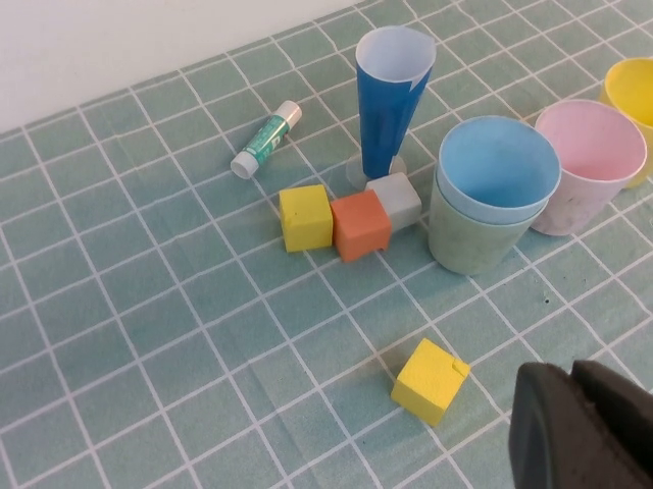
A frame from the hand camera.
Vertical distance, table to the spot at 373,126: 0.074 m
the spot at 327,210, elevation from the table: 0.038 m
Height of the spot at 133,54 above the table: 0.028 m
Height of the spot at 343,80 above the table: 0.000 m
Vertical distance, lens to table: 0.403 m
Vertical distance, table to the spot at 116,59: 0.030 m
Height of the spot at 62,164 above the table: 0.000 m
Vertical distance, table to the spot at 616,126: 0.081 m
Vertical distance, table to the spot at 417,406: 0.017 m
